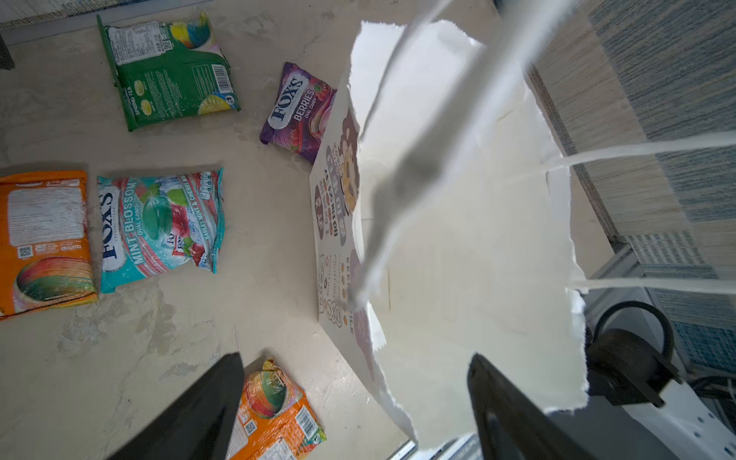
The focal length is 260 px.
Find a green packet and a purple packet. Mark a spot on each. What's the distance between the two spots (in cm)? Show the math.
Green packet: at (170, 68), depth ≈ 34.3 cm
Purple packet: at (295, 127), depth ≈ 37.6 cm
Gap in the image plane ≈ 17.2 cm
Depth gap = 37.6 - 34.3 = 3.3 cm
Straight-line distance = √(gap in the image plane² + depth gap²) = √(17.2² + 3.3²) = 17.5 cm
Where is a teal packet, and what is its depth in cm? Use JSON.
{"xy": [162, 214], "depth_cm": 30.8}
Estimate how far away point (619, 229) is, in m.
0.569
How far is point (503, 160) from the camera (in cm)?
20.7
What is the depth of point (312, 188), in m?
0.375
